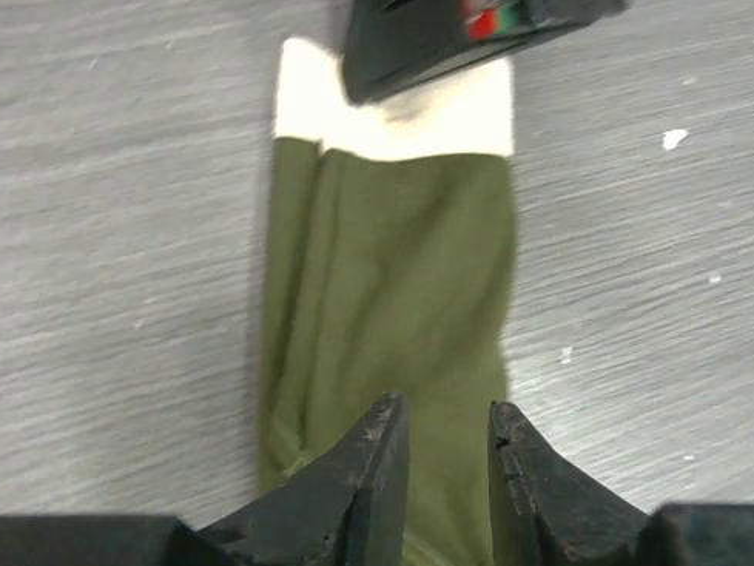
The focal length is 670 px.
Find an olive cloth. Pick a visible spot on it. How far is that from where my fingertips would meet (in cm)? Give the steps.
Where the fingertips would meet: pixel (444, 414), depth ≈ 14.9 cm
Olive cloth: pixel (390, 241), depth ≈ 24.7 cm
Ahead = object depth - fingertip depth = 24.7 - 14.9 = 9.8 cm
Right of the fingertips ≈ -2.2 cm
Down from the fingertips ≈ -5.2 cm
Total distance = √(ahead² + right² + down²) = √(9.8² + (-2.2)² + (-5.2)²) = 11.3 cm
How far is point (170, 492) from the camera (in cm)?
22.4
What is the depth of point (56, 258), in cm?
21.6
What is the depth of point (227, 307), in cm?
23.1
